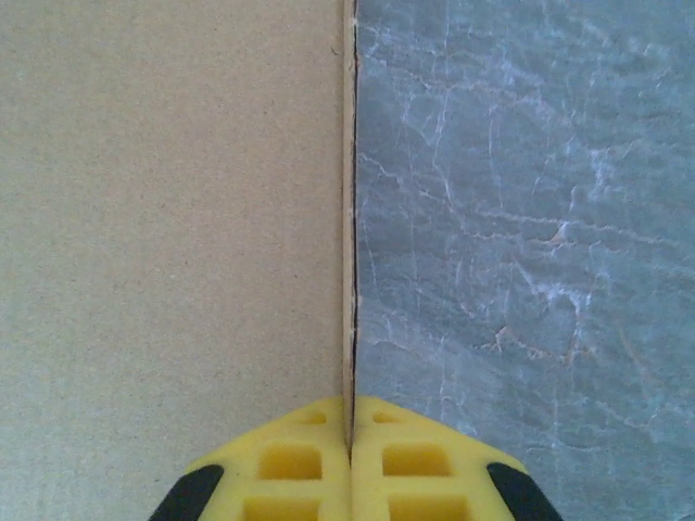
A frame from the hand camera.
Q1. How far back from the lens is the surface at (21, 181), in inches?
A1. That's 5.5 inches.

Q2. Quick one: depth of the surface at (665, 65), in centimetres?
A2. Close to 22.6 centimetres.

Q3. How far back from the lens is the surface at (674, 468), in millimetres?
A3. Depth: 161 millimetres.

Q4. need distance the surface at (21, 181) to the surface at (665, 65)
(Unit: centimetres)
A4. Approximately 30.1 centimetres.

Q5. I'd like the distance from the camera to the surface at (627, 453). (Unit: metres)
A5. It's 0.159 metres away.

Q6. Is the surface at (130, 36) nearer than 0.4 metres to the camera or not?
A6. Yes.

